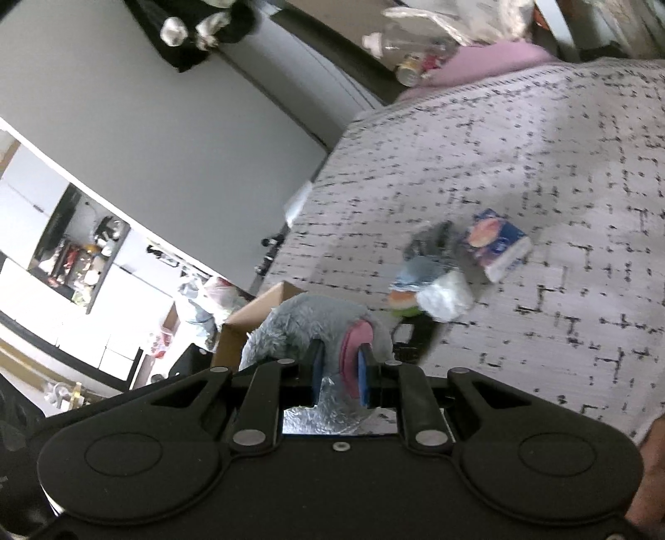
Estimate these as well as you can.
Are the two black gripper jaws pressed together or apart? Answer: Apart, with a gap between them
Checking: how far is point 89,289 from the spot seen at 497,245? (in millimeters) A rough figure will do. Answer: 2664 millimetres.
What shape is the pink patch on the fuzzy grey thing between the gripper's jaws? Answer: It is a narrow, rounded oval.
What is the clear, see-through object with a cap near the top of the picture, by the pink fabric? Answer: A plastic bottle
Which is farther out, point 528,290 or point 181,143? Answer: Point 181,143.
